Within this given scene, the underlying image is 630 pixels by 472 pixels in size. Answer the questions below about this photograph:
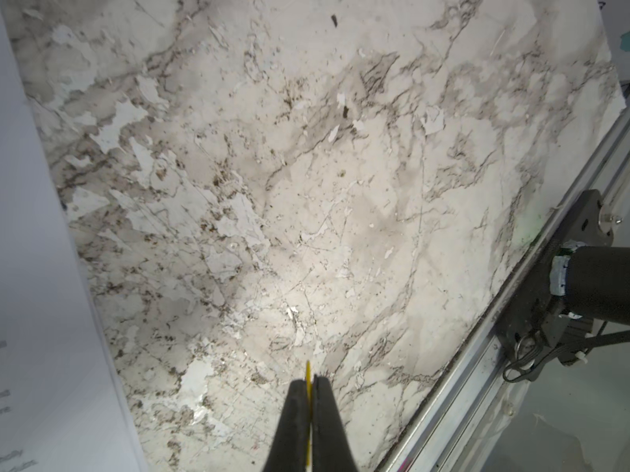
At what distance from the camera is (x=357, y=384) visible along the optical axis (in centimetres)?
18.7

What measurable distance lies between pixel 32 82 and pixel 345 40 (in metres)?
0.168

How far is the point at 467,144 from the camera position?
0.234m

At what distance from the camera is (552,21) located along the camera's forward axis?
287 millimetres

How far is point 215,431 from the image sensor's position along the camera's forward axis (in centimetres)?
14.4

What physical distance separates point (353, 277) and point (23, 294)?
6.76 inches

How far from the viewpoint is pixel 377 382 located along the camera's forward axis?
0.195m

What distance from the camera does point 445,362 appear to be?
227mm

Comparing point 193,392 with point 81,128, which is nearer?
point 81,128

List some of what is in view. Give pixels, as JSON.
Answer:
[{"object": "yellow paperclip", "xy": [308, 374]}]

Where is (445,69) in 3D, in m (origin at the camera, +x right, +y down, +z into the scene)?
(0.103, -0.125, 0.220)

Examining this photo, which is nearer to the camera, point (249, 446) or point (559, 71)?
point (249, 446)

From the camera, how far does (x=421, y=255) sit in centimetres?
21.3

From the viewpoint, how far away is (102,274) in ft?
0.394

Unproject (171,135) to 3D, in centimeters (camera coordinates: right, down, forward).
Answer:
(-7.4, -4.8, 13.2)

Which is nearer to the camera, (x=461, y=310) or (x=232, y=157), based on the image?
(x=232, y=157)

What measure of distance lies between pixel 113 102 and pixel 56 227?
0.197ft
